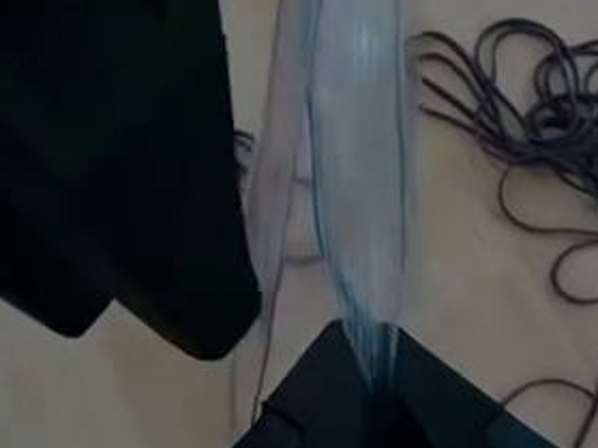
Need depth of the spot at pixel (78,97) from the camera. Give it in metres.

0.067 m

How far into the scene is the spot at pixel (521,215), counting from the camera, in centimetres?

30.1 cm

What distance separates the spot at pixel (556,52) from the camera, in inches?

12.7 in

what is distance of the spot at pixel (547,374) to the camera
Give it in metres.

0.280 m

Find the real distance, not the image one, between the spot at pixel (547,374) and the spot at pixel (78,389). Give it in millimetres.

191 mm

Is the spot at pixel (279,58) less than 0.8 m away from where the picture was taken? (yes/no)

Yes

